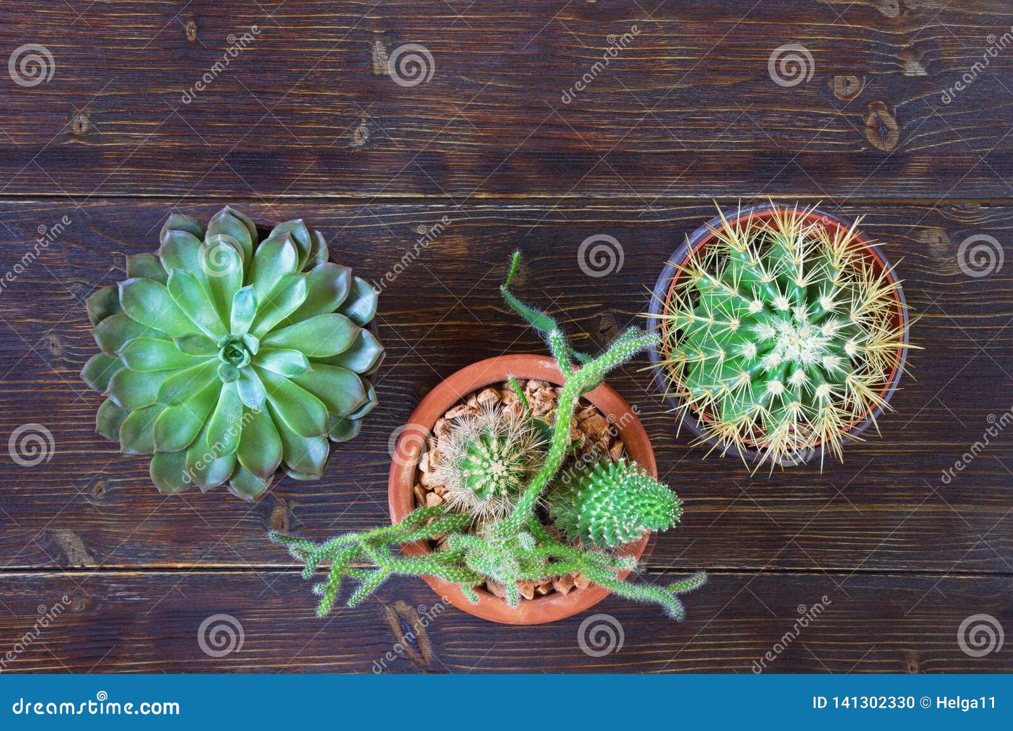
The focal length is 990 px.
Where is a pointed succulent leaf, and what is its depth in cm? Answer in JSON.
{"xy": [315, 335], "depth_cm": 40.4}
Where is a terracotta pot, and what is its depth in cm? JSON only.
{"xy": [425, 426], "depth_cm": 45.9}
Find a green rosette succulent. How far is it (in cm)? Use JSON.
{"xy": [233, 354], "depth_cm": 41.0}
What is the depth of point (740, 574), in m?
0.52
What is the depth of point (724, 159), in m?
0.51
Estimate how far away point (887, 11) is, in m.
0.52
